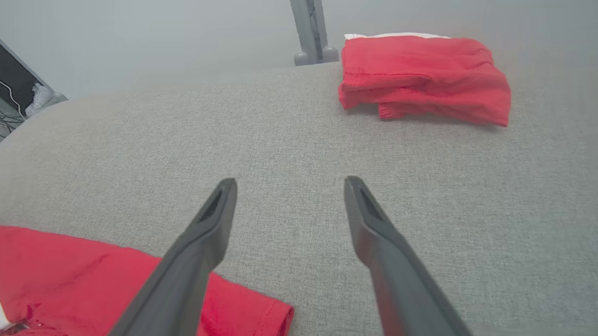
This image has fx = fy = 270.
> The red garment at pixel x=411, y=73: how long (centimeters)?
14.6 cm
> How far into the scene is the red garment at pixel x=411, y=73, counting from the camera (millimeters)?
236 mm
